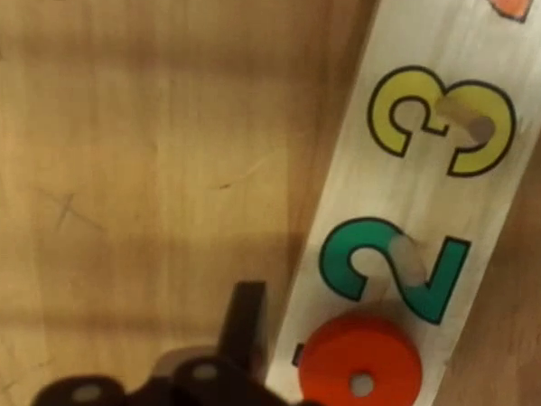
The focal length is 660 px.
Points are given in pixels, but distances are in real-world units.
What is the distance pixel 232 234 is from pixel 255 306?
6.4cm

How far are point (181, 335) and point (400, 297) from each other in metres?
0.070

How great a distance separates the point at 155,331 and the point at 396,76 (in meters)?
0.108

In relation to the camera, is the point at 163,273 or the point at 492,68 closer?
the point at 492,68

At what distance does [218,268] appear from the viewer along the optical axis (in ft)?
0.673

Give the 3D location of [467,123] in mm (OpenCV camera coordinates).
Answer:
(56, -22, 184)

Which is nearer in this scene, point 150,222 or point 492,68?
point 492,68

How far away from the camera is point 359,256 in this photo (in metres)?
0.197

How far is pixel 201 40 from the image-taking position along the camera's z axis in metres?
0.185

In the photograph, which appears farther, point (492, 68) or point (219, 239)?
point (219, 239)

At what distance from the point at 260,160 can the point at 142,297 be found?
57 mm

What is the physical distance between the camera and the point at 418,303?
199 mm

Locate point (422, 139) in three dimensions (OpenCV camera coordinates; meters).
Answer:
(0.043, -0.018, 0.186)

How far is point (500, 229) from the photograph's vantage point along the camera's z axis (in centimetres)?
19.1

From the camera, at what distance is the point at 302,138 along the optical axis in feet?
0.632

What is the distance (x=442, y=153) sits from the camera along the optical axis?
187 mm

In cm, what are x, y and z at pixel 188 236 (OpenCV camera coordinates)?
(-2.5, 1.0, 20.2)

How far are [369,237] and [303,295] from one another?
27 millimetres

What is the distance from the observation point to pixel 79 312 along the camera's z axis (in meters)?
0.211

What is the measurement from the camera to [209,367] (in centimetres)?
11.5

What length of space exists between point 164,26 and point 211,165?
0.040 meters
